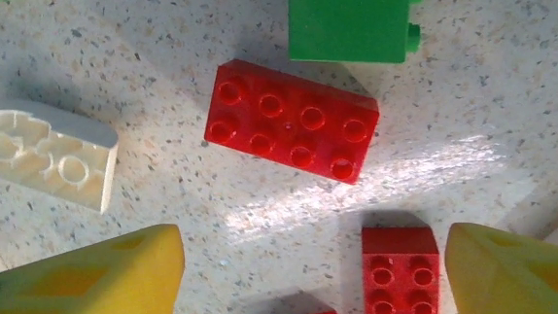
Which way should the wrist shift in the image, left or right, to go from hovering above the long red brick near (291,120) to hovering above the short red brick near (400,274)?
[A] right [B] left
A
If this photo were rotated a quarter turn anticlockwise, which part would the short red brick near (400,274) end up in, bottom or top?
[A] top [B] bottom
A
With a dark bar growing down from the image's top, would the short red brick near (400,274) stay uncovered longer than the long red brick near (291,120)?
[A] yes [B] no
A
